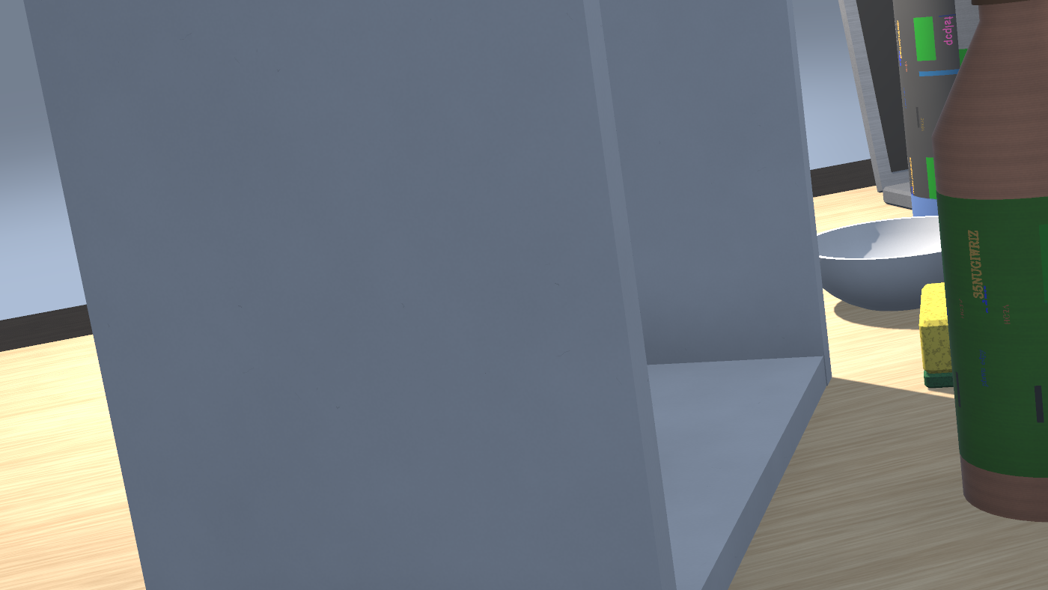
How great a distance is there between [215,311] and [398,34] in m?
0.096

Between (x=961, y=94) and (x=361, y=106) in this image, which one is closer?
(x=361, y=106)

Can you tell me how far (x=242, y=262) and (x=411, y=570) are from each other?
3.82 inches

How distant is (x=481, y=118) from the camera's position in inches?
15.40

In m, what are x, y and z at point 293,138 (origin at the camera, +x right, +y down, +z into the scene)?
(-0.061, -0.041, 0.410)

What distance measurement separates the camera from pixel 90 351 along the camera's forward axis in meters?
0.964

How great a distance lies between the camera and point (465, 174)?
396 mm

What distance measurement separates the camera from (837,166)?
537.5 centimetres

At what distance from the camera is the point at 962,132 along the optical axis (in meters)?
0.481

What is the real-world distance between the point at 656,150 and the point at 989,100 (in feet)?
0.696

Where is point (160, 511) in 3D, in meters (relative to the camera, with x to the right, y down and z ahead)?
(-0.106, 0.063, 0.454)

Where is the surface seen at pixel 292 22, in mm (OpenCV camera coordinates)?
(-60, -70, 402)

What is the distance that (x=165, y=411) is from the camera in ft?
1.458

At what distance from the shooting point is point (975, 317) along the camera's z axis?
49.1 centimetres

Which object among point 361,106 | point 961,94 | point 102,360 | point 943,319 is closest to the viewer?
point 361,106

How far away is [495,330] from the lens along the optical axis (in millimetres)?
404

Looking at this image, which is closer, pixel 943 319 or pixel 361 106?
pixel 361 106

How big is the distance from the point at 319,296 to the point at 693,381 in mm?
273

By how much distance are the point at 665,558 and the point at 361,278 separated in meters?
0.110

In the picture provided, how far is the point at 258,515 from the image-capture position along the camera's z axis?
0.443 m

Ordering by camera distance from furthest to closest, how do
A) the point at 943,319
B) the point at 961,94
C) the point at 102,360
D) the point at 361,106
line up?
the point at 943,319 → the point at 961,94 → the point at 102,360 → the point at 361,106

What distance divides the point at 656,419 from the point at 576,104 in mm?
253

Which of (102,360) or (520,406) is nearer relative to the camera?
(520,406)
